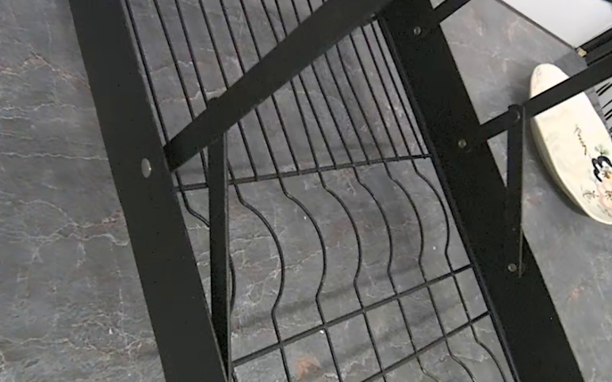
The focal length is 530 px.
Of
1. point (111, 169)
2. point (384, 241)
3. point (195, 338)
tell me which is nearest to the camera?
point (195, 338)

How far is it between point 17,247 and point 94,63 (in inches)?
3.62

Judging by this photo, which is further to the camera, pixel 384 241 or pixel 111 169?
pixel 384 241

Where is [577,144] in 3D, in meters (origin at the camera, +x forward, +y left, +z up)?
(0.703, -0.341, 0.054)

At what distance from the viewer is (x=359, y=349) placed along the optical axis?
0.35m

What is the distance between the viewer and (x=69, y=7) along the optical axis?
30.2 centimetres

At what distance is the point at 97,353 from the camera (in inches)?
9.77

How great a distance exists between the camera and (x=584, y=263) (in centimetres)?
61.5

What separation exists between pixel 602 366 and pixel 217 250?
503 millimetres

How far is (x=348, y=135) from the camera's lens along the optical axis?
0.42m

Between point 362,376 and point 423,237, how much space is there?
0.376 ft

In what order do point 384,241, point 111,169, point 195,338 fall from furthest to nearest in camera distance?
point 384,241 > point 111,169 > point 195,338

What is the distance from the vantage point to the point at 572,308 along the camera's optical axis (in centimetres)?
56.3

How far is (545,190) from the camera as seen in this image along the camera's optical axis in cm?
61.7

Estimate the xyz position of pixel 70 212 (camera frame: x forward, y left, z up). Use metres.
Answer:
(0.262, 0.120, -0.011)

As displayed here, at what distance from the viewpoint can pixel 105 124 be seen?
10.18 inches

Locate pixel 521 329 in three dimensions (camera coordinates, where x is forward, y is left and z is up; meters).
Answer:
(0.411, -0.159, -0.097)

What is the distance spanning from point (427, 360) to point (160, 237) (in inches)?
9.51

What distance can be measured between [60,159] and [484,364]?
1.138 feet

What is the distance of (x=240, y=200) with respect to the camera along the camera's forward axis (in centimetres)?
30.6

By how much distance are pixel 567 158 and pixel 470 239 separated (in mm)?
310
